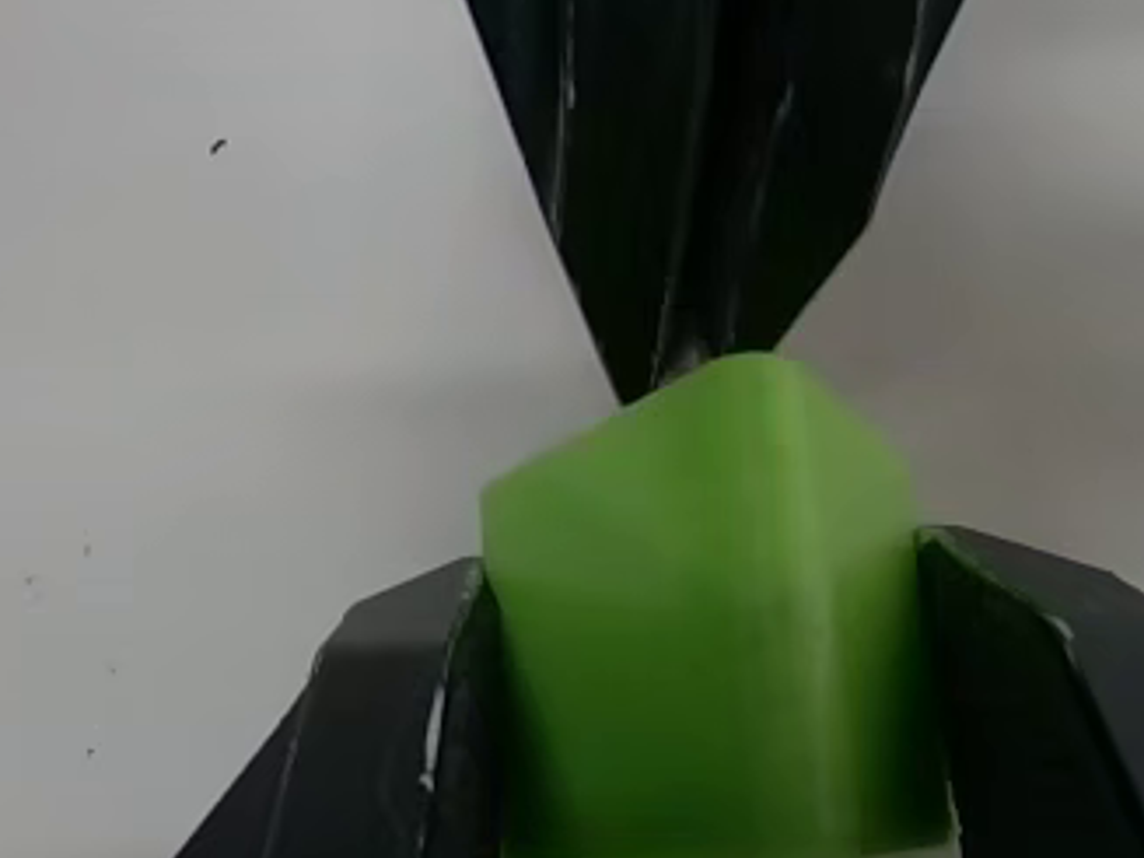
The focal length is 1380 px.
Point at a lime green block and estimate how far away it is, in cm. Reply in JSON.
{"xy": [701, 569], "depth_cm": 8.0}
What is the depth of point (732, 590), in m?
0.078
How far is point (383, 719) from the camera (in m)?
0.073
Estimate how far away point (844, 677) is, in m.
0.078
